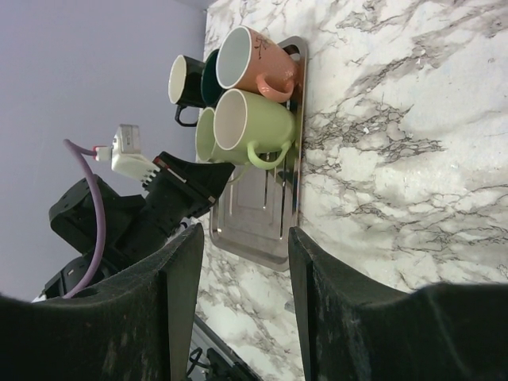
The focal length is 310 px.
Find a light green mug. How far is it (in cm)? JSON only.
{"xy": [252, 126], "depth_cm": 39.5}
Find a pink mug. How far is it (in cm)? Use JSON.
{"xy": [252, 63], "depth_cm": 38.8}
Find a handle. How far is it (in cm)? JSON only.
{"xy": [259, 163], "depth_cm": 39.7}
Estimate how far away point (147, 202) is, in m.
0.385
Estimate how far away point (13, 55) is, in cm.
56.9
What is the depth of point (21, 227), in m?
0.597
